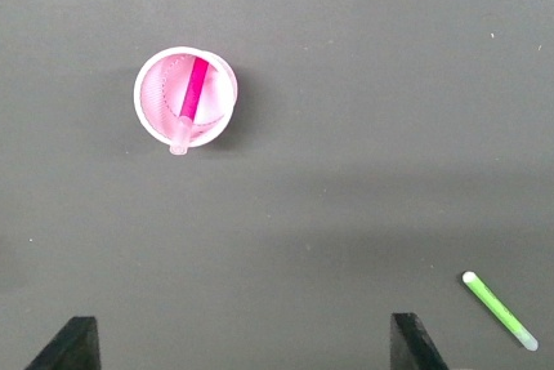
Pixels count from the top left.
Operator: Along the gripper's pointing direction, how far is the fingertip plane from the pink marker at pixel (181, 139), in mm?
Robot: 293 millimeters
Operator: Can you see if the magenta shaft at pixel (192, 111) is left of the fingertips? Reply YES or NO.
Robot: YES
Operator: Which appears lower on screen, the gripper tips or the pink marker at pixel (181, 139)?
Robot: the gripper tips
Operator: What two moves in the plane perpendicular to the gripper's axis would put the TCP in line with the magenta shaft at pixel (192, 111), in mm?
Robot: left: 71 millimeters, up: 80 millimeters
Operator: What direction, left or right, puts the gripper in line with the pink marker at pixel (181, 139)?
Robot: left
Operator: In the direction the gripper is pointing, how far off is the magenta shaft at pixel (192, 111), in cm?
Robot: 31.4 centimeters
